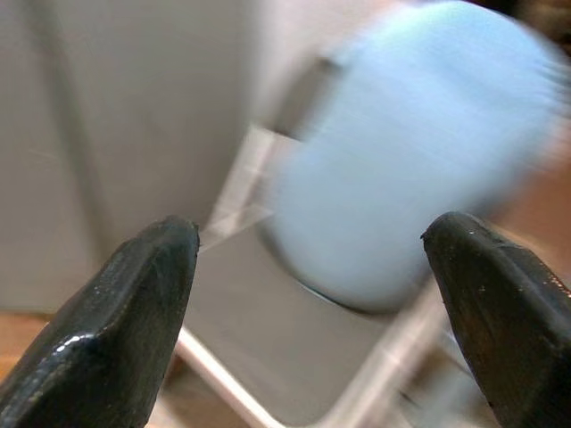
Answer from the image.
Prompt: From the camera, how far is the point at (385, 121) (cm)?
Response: Somewhere near 49.4 centimetres.

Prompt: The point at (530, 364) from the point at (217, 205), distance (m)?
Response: Roughly 0.842 metres in a straight line.

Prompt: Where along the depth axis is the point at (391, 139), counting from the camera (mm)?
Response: Estimated at 487 millimetres.

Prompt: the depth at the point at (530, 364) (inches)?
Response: 2.5 inches, roughly.

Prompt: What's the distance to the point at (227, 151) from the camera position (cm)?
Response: Somewhere near 83.8 centimetres.

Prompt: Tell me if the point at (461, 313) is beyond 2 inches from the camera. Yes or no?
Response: Yes

